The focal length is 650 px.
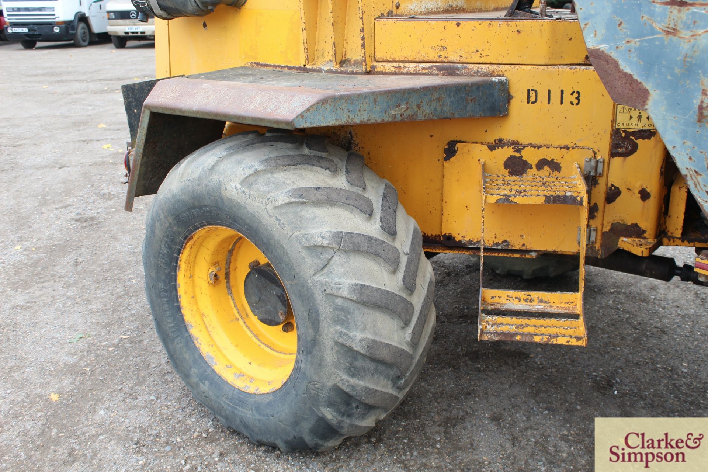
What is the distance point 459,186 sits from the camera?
2.46 metres

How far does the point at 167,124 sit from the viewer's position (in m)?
2.70

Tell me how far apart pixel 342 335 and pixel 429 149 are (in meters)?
0.83

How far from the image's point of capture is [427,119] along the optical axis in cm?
219

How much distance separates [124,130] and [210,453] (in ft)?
21.0

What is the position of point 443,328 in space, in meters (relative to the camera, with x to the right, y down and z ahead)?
(0.48, 0.50, 3.50)

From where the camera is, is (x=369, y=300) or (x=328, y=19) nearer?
(x=369, y=300)

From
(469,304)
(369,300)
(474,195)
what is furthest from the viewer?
(469,304)

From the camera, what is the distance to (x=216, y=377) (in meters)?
2.65

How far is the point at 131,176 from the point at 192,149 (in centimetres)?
29

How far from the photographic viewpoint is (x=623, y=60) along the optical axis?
5.68 feet

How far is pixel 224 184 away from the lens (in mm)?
2232

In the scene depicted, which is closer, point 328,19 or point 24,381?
point 328,19

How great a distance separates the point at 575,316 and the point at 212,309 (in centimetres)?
149

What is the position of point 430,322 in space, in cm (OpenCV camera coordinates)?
(27, 30, 227)

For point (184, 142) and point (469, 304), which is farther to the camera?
point (469, 304)

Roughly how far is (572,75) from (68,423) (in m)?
2.48

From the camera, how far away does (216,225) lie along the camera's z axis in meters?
2.38

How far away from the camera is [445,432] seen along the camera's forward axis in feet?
8.66

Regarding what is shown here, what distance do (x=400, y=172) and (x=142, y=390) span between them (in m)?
1.59

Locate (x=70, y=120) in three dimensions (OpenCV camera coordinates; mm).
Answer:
(-3793, -1550, 8625)

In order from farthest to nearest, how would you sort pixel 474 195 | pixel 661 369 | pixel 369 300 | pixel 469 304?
pixel 469 304
pixel 661 369
pixel 474 195
pixel 369 300

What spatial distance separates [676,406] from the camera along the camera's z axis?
280 cm
